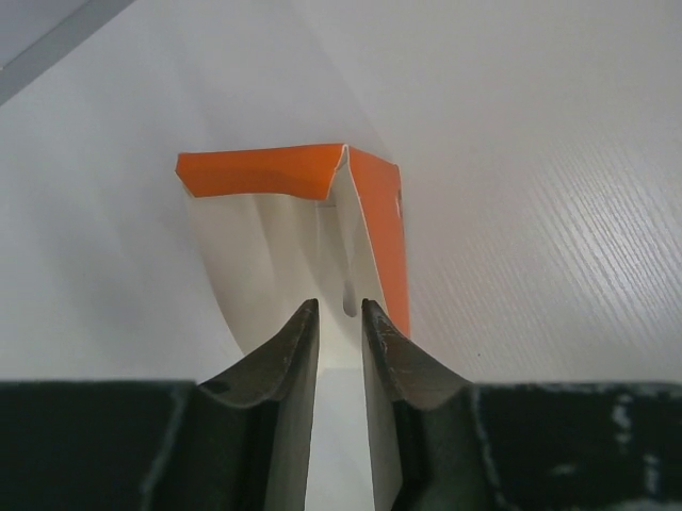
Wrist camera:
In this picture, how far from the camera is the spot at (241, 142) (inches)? 9.9 inches
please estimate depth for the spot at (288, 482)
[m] 0.083 meters
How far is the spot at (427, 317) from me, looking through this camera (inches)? 9.7 inches
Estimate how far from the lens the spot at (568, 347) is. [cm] 23.7 centimeters
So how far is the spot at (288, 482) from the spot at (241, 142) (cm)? 21.0 centimeters
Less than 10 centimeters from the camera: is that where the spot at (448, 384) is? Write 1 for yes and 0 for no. 1
